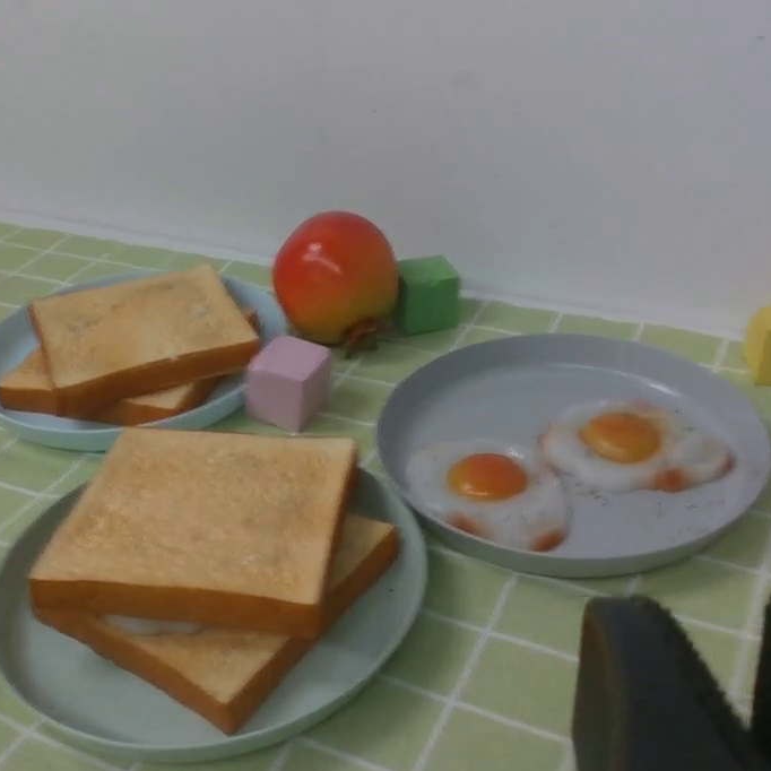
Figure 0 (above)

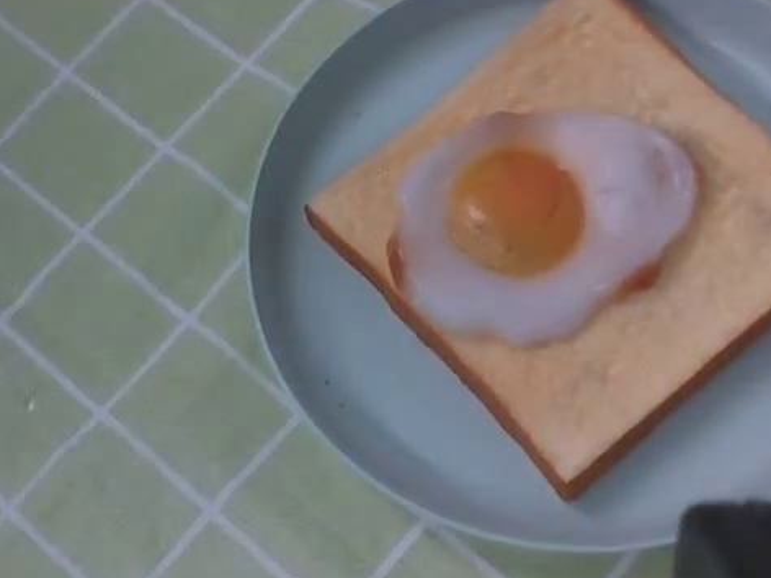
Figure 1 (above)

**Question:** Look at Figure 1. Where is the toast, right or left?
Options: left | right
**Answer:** right

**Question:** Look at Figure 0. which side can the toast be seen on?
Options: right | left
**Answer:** left

